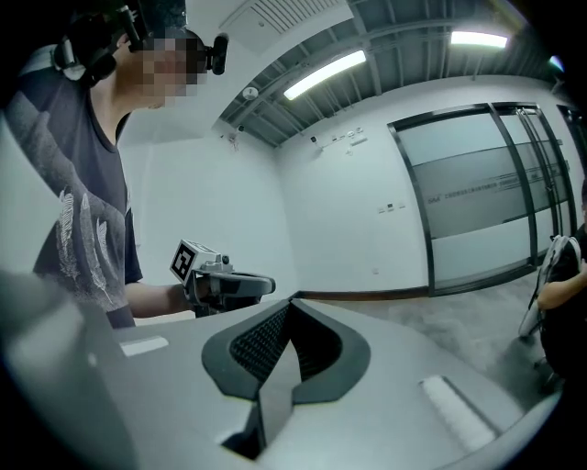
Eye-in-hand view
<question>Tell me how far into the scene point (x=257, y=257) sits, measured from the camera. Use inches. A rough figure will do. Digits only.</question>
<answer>78</answer>
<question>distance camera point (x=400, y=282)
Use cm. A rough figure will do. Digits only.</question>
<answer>159</answer>
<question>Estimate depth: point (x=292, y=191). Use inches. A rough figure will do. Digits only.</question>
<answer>101</answer>
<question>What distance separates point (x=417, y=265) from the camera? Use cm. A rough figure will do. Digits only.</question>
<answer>146</answer>
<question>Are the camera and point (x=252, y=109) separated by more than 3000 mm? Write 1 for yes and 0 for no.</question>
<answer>0</answer>
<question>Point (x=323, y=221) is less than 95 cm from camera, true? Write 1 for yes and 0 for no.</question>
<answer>0</answer>
